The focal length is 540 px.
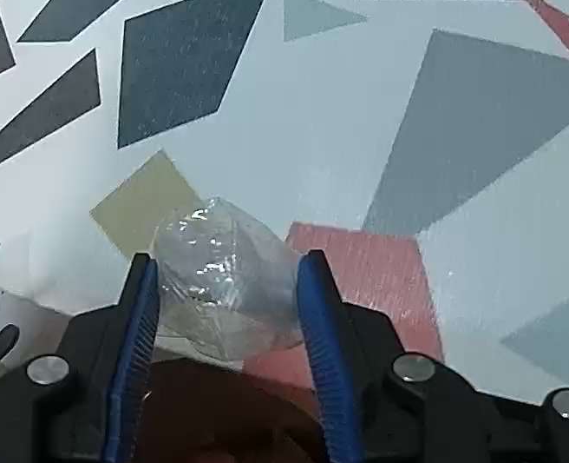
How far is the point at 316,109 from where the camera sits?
0.27m

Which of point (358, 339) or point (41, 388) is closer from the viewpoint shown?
point (41, 388)

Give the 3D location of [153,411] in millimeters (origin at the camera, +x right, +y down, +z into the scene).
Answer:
(-103, 151, 415)

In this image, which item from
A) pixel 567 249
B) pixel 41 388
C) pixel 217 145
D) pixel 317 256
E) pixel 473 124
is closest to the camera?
pixel 41 388

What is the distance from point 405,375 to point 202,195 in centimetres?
18.3

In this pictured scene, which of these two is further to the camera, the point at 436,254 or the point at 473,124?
the point at 473,124

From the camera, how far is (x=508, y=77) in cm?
25.2

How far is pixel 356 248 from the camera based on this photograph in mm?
225

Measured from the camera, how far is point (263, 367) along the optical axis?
8.47 inches

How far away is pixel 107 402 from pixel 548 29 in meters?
0.29

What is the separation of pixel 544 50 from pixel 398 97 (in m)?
0.09

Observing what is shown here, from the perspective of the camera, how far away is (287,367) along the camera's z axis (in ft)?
0.70

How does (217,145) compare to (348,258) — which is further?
(217,145)

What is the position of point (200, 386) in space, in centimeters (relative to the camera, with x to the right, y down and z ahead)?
(-6.2, 12.0, 39.7)

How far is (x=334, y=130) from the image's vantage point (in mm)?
259

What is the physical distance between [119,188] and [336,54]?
0.461 ft

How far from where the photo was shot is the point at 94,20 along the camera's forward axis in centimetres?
36.1

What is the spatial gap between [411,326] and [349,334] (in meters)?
0.11

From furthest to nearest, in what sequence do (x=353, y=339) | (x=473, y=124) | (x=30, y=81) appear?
1. (x=30, y=81)
2. (x=473, y=124)
3. (x=353, y=339)

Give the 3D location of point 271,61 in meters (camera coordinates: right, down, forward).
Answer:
(-0.007, -0.097, 0.294)

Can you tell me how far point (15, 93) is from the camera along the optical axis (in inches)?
13.14

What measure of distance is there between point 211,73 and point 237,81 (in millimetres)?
20

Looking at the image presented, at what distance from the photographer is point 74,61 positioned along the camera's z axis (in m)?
0.34
